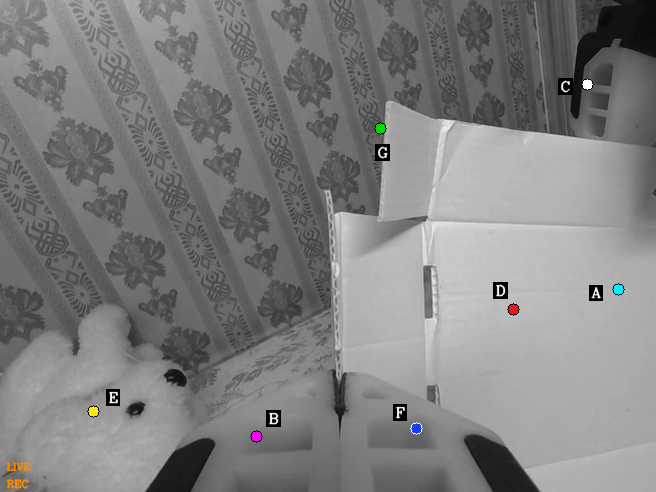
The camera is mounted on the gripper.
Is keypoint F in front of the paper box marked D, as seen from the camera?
Yes.
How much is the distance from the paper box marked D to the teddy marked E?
32.4 centimeters.
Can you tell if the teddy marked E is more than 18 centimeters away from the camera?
Yes.
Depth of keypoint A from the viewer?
18.5 centimeters.
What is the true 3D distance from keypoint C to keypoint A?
9.9 centimeters.
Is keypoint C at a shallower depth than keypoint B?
No.
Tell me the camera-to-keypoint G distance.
57.1 centimeters.
